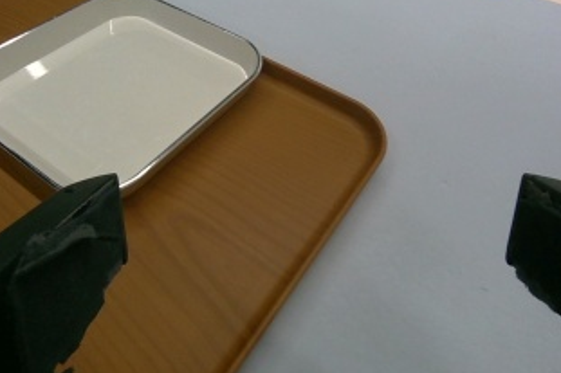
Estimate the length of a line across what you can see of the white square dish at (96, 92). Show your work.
Real size ≈ 15.2 cm
Opposite edges: (15, 156), (180, 10)
Apparent size = sqrt((180 - 15)^2 + (156 - 10)^2) = 220 px
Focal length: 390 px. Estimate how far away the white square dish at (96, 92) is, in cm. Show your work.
Depth = focal length * real size / apparent size = 390 * 15.2 / 220 = 26.9 cm
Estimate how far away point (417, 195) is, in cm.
22.2
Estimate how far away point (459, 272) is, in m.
0.195
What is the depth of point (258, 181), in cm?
22.1
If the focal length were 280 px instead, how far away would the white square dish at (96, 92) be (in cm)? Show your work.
Depth = focal length * real size / apparent size = 280 * 15.2 / 220 = 19.3 cm
